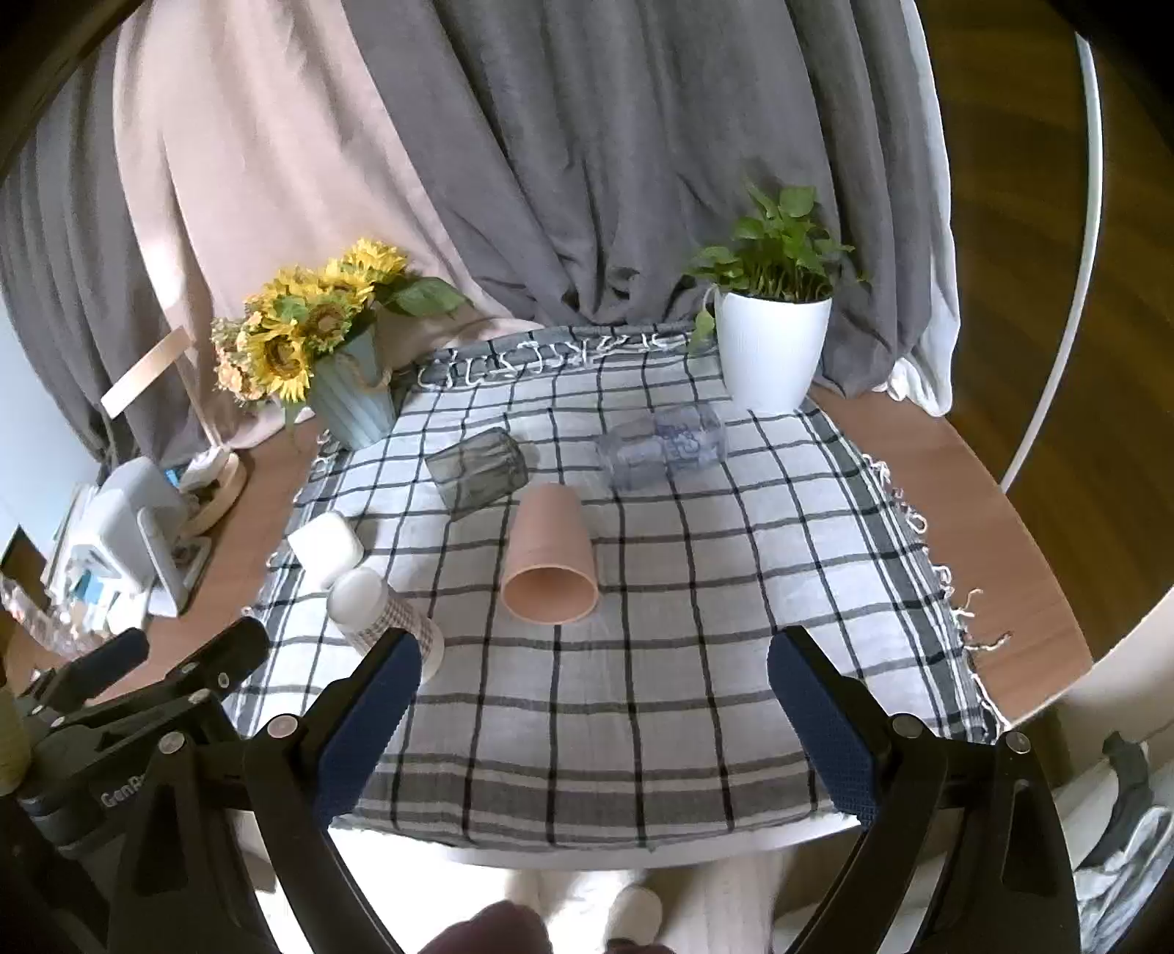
Suppose the pink cup located at (564, 555) is moved to where the white planter now sits. Which way does it go in the image, left or right? Return JSON.
Answer: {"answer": "right"}
If this image were projected onto a thin screen and watched from behind the screen, would the pink cup located at (564, 555) appear to the right or left of the white cup located at (365, 607)? Return JSON.
Answer: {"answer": "left"}
Trimming the picture strip by strip from its top, does the white planter survive longer than the white cup located at (365, 607)? Return JSON.
Answer: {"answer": "no"}
Turn the picture a quarter turn clockwise: would the white planter be below or above the white cup located at (365, 607)? Return JSON.
Answer: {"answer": "below"}
To touch the white planter, would the camera have to travel farther than the white cup located at (365, 607) is from it? Return JSON.
Answer: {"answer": "yes"}
